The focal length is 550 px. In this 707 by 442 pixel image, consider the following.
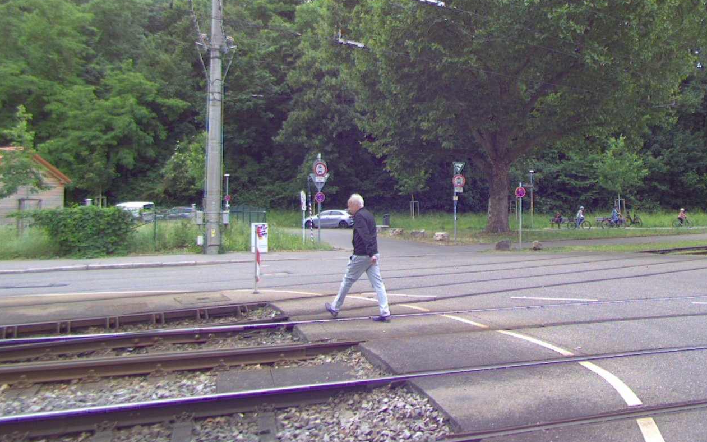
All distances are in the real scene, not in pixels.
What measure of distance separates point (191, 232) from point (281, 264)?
9.08 m

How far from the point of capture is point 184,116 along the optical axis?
59.5 metres

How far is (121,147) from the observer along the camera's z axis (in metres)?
51.0

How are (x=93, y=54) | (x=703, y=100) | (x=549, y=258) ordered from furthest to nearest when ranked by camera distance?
1. (x=93, y=54)
2. (x=703, y=100)
3. (x=549, y=258)

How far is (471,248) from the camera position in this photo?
21150 mm

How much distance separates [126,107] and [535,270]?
46332 mm

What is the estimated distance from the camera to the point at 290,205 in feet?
169

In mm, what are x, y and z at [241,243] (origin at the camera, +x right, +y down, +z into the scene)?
(-4398, 821, 22794)

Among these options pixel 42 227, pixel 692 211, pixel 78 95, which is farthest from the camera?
pixel 78 95

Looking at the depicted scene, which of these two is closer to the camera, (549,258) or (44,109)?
(549,258)

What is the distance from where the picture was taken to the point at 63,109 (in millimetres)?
55124

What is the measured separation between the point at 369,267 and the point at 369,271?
2.3 inches

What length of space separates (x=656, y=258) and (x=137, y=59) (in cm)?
5309

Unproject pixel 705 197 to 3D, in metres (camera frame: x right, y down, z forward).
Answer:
(31.34, -1.95, 46.15)

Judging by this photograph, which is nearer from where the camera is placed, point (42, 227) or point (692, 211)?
point (42, 227)

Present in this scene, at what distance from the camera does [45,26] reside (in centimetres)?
5514

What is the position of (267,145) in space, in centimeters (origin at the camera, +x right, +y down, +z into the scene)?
(-885, -762, 5838)

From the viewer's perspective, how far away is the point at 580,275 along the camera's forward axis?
11934 millimetres

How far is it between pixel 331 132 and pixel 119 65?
2570cm

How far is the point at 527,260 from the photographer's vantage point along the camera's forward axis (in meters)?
15.5

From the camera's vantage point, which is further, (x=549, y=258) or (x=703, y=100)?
(x=703, y=100)

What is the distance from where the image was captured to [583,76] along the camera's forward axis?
27443 mm

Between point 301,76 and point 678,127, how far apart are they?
114ft
